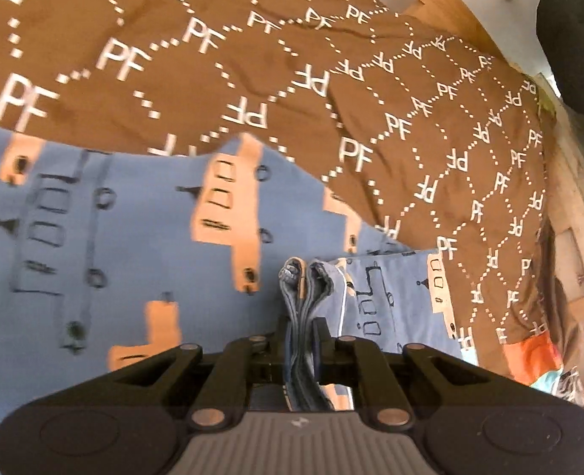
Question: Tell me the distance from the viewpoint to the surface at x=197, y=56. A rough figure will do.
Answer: 19 cm

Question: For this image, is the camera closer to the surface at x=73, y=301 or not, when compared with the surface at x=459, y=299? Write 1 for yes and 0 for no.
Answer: 1

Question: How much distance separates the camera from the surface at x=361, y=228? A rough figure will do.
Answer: 25 cm

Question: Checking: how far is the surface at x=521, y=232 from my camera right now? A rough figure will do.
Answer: 37 cm

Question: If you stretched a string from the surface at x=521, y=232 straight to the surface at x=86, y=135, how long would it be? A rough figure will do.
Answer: 50 cm

